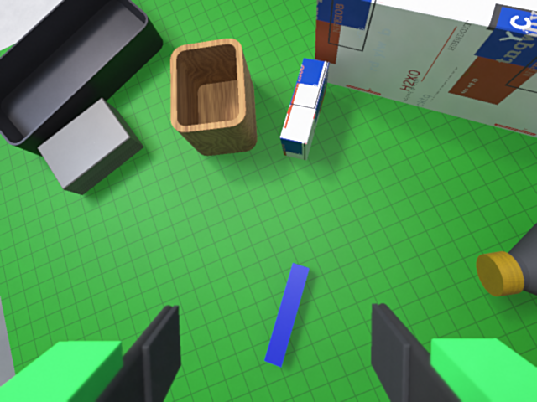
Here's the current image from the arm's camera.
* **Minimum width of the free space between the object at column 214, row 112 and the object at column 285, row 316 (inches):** 4.5 inches
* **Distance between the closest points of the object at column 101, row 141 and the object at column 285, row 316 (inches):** 7.5 inches
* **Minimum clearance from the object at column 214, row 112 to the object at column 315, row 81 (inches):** 1.2 inches
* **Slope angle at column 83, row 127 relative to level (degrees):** 0°
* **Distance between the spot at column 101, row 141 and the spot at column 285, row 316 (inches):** 9.2 inches
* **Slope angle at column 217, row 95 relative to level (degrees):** 0°
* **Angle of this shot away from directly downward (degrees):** 13°
